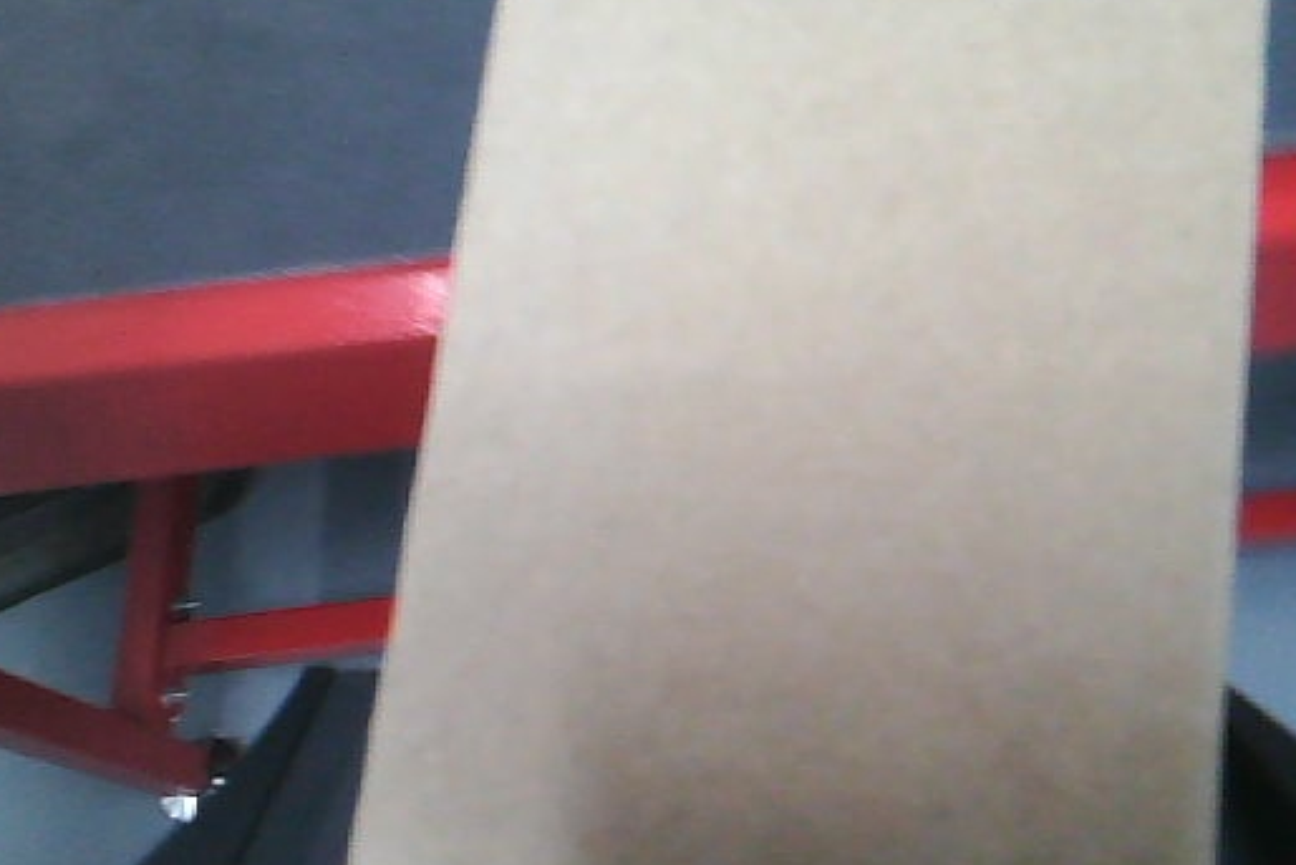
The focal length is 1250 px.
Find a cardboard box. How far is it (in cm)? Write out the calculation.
Position in the image: (833, 475)
Opposite edges: (427, 421), (1239, 476)
Apparent span = √((1239 - 427)² + (476 - 421)²) = 814 px
Actual span ≈ 5.6 cm
Depth = focal length × actual span / apparent span = 1250 × 5.6 / 814 = 8.6 cm
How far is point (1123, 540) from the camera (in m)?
0.081
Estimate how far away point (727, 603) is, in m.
0.082
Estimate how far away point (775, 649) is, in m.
0.081
